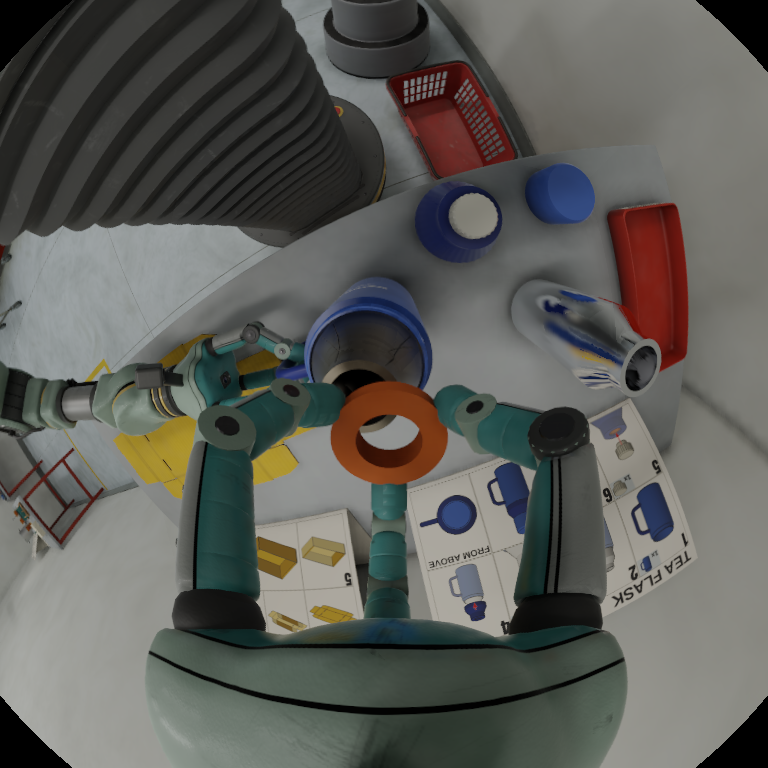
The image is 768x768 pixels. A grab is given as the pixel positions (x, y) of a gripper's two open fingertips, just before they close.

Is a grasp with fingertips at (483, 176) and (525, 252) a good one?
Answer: No

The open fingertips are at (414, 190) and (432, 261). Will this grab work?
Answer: No

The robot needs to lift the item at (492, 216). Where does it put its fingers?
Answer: [[433, 184], [478, 264]]

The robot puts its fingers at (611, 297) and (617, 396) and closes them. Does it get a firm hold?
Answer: Yes

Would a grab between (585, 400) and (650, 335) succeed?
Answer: Yes

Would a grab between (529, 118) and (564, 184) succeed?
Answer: No

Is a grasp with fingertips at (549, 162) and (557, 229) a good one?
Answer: Yes

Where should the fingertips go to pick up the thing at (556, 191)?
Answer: [[543, 160], [568, 231]]

